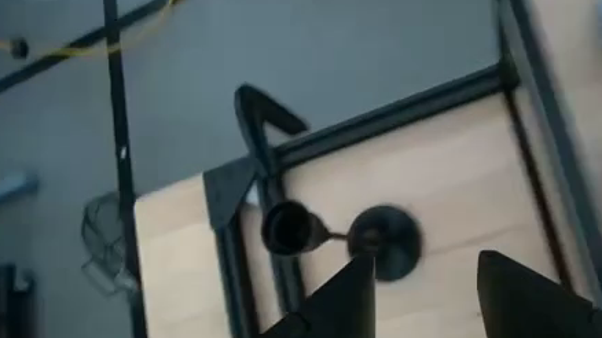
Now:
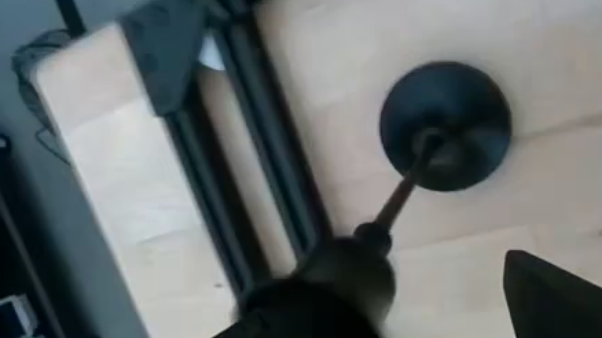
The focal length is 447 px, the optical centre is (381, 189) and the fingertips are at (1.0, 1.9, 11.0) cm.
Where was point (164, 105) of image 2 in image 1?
[218, 223]
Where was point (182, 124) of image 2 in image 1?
[226, 236]
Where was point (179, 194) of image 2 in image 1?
[210, 285]
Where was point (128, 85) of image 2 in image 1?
[198, 212]
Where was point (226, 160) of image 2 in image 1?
[247, 260]
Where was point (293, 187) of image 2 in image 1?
[289, 280]
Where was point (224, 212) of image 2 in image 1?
[240, 295]
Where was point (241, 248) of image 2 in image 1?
[246, 321]
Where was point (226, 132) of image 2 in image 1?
[251, 244]
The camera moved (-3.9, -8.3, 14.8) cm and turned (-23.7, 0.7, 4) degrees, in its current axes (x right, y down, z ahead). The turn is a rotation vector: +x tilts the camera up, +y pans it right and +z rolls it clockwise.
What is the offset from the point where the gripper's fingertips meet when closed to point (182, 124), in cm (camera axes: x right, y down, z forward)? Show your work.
In image 1: (226, 236)
Lens distortion: small
Corrected for the turn = (226, 236) rotated by (23.7, -0.7, -4) degrees = (211, 58)
Parallax in y = 58 - 124 = -66 px
Pixels from centre = 58 - 189 = -131 px
Depth = (focal length * move down - pixels from centre * move ahead) / parallax = (447 * (-8.3) - (-131) * 14.8) / (-66) = (-3710.1 - (-1938.8)) / (-66) = -1771.3 / (-66) = 26.8 cm
Right of the camera ~ -12.1 cm
Down from the camera ~ -4.0 cm
From the fingertips = (right, down, depth) - fingertips = (-12.1, -4.0, 26.8) - (1.0, 1.9, 11.0) = (-13.1, -5.9, 15.8) cm
Between the fingers? no
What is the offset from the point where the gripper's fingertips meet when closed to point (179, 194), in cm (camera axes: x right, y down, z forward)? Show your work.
In image 1: (210, 285)
Lens distortion: small
Corrected for the turn = (210, 285) rotated by (23.7, -0.7, -4) degrees = (206, 110)
Parallax in y = 110 - 194 = -84 px
Pixels from centre = 110 - 189 = -79 px
Depth = (focal length * move down - pixels from centre * move ahead) / parallax = (447 * (-8.3) - (-79) * 14.8) / (-84) = (-3710.1 - (-1169.2)) / (-84) = -2540.9 / (-84) = 30.2 cm
Right of the camera ~ -13.8 cm
Down from the camera ~ 0.3 cm
From the fingertips = (right, down, depth) - fingertips = (-13.8, 0.3, 30.2) - (1.0, 1.9, 11.0) = (-14.8, -1.6, 19.2) cm
Between the fingers? no
